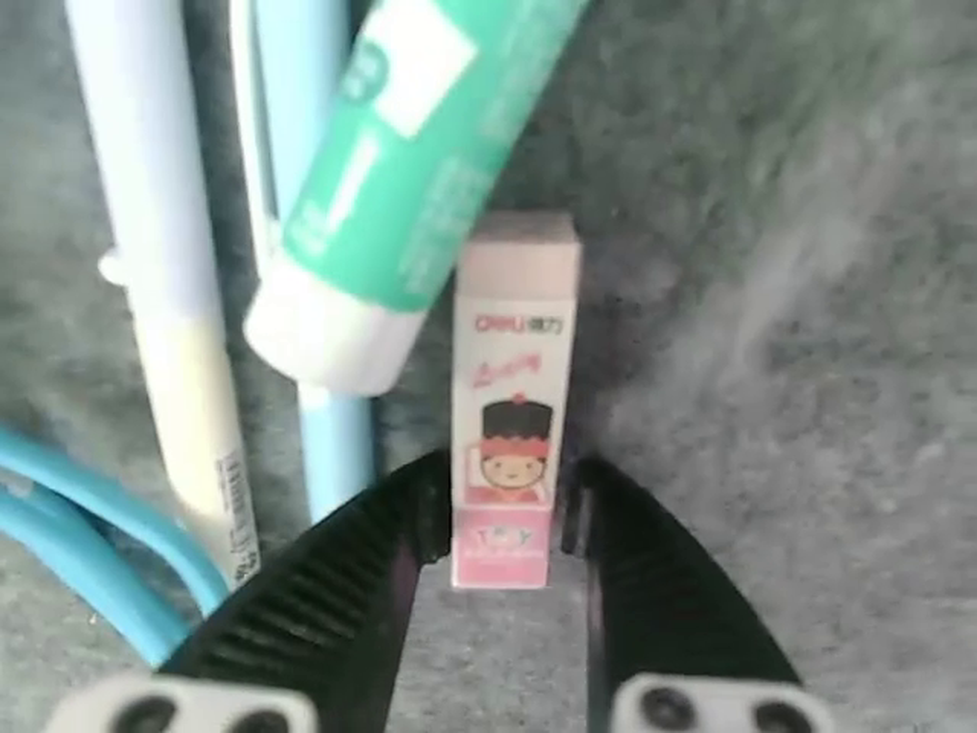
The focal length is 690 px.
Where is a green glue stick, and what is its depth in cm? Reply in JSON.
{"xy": [446, 77], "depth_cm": 7.6}
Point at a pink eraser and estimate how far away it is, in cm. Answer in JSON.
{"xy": [516, 278], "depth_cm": 9.8}
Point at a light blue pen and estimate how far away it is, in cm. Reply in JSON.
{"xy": [290, 45], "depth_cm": 8.8}
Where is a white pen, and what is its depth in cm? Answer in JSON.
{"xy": [130, 45], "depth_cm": 8.5}
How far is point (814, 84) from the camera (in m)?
0.09
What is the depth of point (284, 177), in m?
0.10
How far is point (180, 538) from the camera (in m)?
0.13
